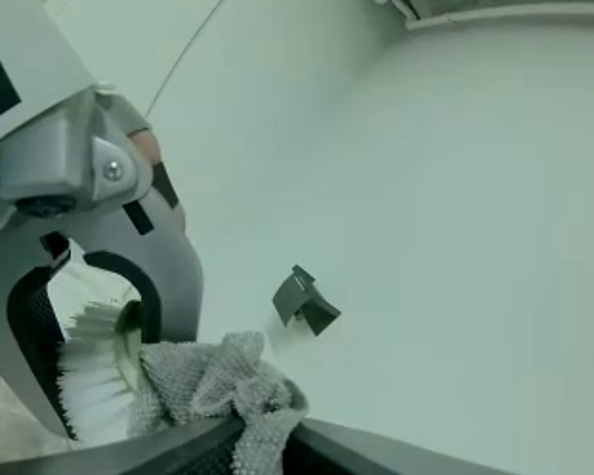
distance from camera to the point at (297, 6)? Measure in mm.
1435 mm.

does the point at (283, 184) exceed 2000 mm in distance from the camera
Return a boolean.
False

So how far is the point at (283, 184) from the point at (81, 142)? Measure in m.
1.42 m.

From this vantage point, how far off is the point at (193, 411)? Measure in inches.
4 in.

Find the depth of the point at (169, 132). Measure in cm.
146 cm.

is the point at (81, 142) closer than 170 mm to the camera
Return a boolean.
True

